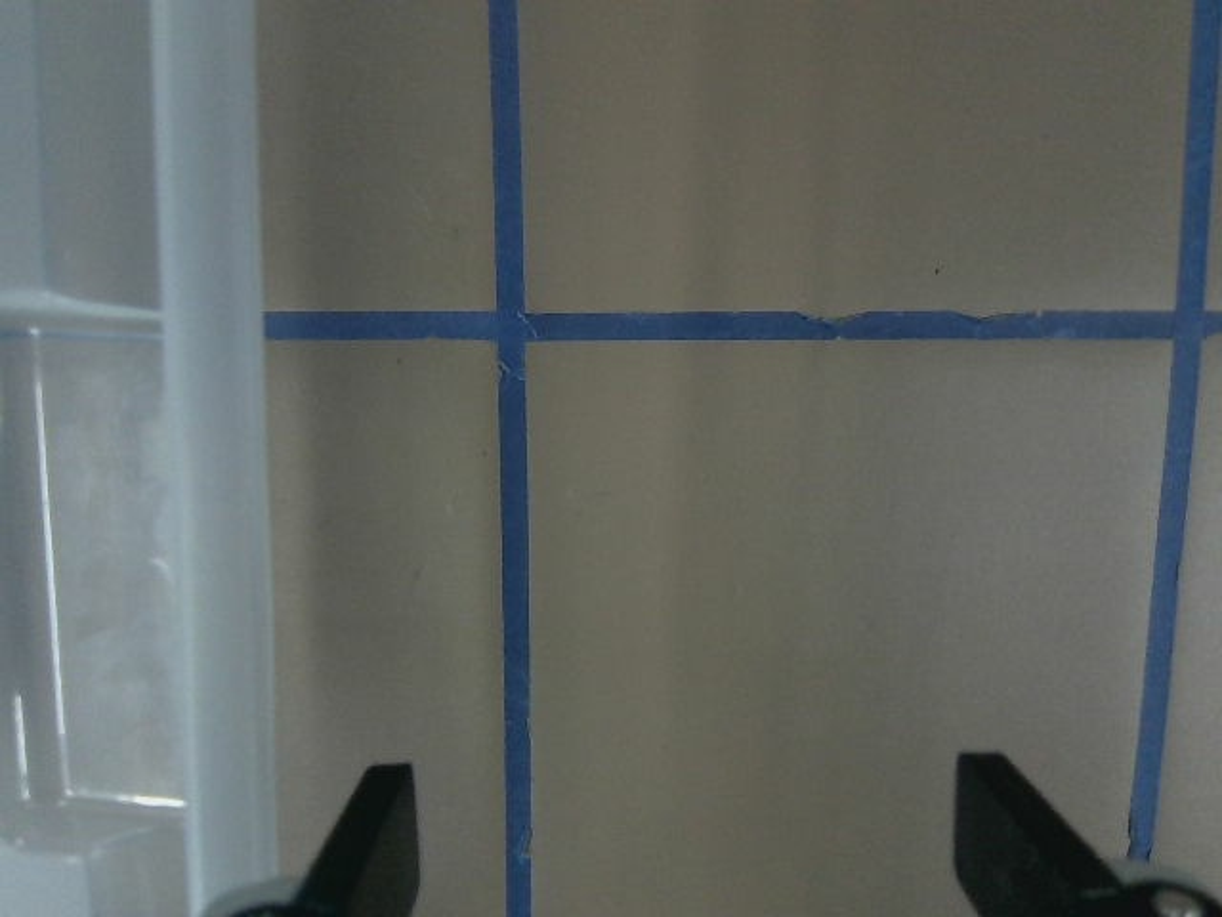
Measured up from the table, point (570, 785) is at 0.0 cm.
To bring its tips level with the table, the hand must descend 17.1 cm.
